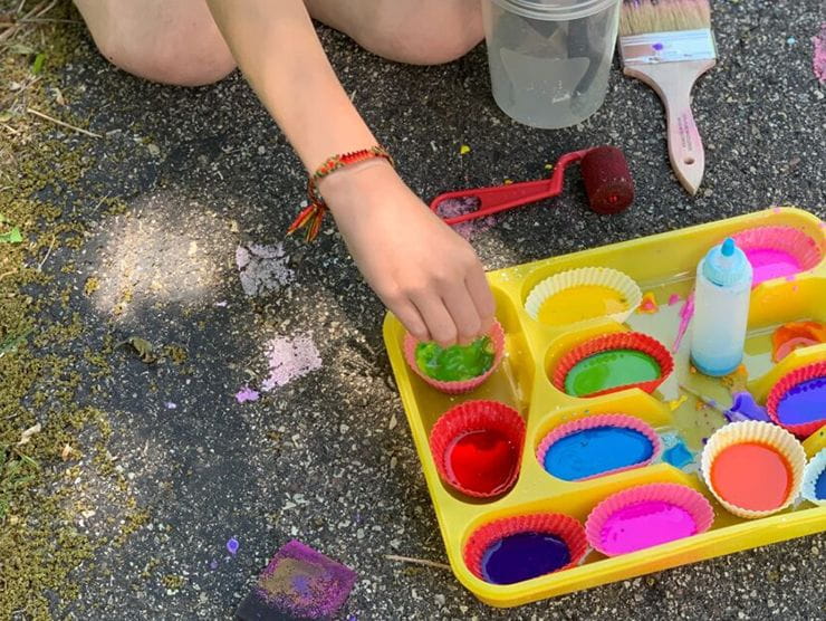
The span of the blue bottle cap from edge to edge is 0.029 metres.
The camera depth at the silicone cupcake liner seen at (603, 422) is 1.020 metres.
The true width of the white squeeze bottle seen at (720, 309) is 0.034 metres.
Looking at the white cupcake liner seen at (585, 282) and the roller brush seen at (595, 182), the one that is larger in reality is the roller brush.
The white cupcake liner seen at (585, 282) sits 1.082 metres from the camera.
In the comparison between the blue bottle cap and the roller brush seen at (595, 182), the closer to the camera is the blue bottle cap.
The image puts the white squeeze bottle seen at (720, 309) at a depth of 0.994 metres.
